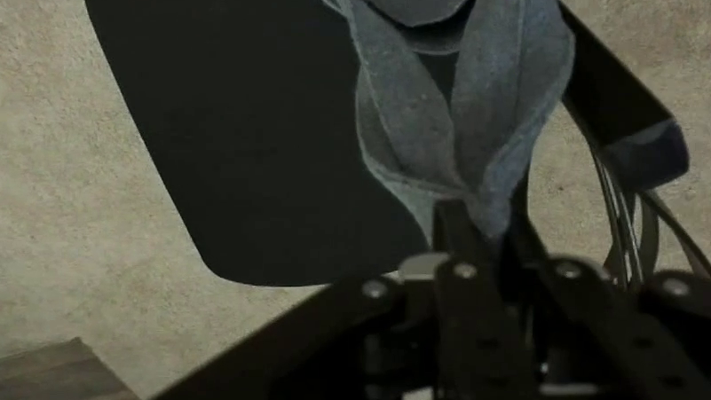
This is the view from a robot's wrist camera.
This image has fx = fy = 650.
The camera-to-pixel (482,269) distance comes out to 12.9 cm.
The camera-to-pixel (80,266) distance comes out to 170.9 cm.
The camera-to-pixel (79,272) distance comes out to 172.4 cm.
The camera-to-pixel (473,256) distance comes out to 13.5 cm.
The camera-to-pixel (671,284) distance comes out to 12.1 cm.
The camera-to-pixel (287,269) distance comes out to 88.7 cm.
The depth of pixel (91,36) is 127.7 cm.
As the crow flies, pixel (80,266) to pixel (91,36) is 68.5 cm.
